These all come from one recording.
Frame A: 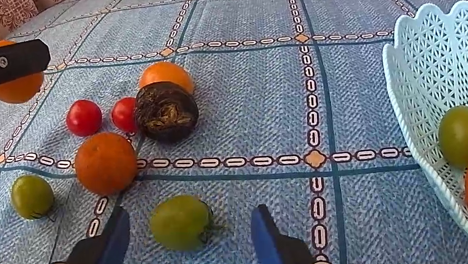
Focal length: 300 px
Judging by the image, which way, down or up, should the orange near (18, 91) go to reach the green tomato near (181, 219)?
Down
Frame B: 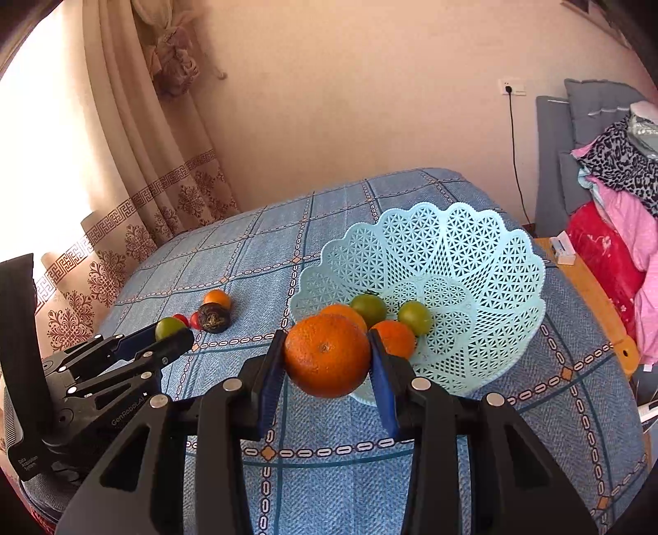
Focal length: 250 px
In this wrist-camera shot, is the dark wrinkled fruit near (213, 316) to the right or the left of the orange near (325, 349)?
Left
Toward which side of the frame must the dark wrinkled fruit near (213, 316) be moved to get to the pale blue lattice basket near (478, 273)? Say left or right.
Right
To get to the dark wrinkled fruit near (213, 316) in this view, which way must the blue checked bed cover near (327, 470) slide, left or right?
Left
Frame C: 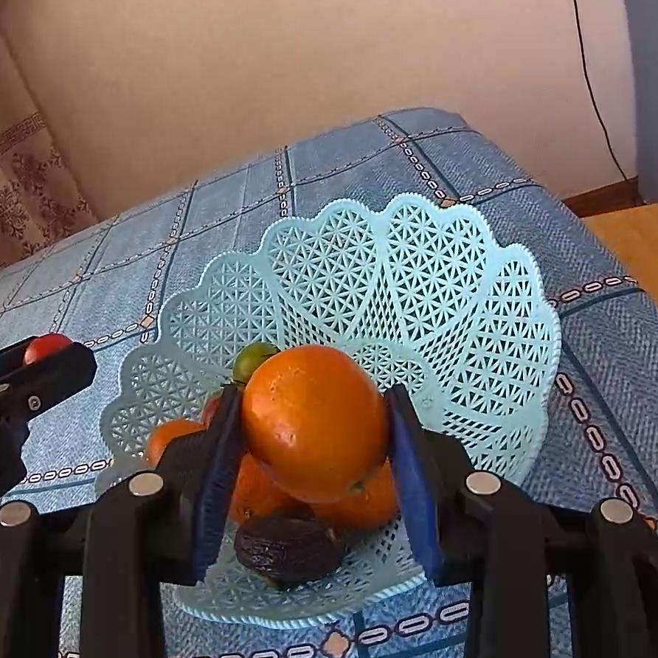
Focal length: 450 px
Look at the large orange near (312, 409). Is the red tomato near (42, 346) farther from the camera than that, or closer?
Farther
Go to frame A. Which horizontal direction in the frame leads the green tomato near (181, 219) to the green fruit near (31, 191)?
Left
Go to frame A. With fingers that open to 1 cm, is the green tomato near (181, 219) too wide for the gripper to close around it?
Yes
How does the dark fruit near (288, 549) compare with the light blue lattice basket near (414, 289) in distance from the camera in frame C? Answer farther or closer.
Closer
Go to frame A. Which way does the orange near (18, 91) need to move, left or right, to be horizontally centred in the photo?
Right
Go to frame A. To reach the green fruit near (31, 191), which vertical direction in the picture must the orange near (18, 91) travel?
Down
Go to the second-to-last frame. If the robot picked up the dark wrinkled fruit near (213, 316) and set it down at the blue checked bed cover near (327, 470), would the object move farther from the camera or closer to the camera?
Closer
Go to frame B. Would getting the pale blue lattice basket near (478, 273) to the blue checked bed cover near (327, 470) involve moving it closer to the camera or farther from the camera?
Closer
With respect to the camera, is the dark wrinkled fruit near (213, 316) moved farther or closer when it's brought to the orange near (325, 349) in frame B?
Closer
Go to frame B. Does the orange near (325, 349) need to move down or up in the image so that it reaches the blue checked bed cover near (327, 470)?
Down
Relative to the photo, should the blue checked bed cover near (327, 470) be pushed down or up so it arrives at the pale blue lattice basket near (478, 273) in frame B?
Up
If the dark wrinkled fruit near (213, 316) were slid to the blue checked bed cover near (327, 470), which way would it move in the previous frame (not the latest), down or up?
Down
